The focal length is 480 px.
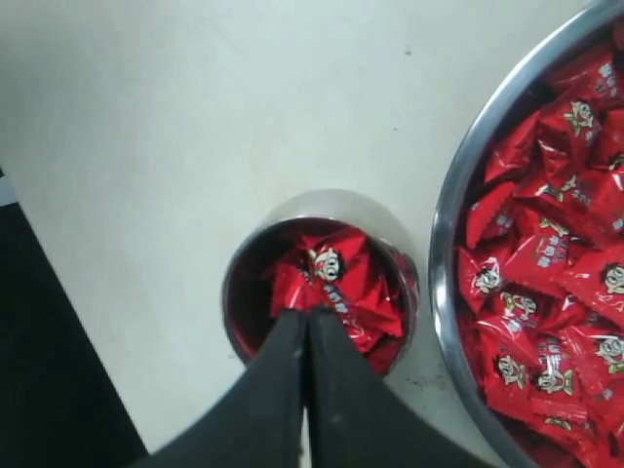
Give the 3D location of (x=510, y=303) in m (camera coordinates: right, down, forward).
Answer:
(0.088, 0.039, 0.212)

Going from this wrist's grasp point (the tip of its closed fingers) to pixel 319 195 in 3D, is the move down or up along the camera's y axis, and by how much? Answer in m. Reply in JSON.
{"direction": "up", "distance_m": 0.041}

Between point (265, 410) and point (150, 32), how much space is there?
21.7 centimetres

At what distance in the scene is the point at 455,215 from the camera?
0.625 feet

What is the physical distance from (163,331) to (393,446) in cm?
22.1

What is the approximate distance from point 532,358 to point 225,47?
0.197 meters

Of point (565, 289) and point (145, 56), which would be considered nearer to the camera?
point (565, 289)

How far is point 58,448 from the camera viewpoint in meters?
0.286

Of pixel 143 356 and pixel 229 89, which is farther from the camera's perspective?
pixel 143 356

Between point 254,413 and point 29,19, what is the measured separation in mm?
258

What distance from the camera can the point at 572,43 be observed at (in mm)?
177

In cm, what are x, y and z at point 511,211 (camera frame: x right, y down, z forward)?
(8.4, -0.1, 20.2)

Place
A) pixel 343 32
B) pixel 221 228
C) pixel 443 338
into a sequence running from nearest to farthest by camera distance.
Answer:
pixel 443 338 < pixel 343 32 < pixel 221 228

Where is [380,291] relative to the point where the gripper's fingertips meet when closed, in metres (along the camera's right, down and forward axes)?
(0.025, -0.005, 0.046)

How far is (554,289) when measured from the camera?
0.207m

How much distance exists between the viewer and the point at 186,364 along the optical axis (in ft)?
0.861

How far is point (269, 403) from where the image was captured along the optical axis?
75 mm

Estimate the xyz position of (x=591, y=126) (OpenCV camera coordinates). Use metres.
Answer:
(0.108, -0.034, 0.186)

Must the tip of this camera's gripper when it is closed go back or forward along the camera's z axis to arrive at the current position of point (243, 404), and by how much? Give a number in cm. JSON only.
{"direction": "back", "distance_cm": 4.5}

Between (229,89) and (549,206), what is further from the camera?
(229,89)

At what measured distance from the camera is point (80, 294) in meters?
0.267

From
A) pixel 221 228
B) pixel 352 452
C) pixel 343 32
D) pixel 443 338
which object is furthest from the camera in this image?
pixel 221 228

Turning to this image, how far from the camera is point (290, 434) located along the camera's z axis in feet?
0.217

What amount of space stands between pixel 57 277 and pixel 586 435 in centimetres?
27.9

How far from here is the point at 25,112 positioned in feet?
0.841

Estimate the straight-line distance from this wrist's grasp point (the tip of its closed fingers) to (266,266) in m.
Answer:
0.081

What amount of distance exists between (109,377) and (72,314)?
0.042m
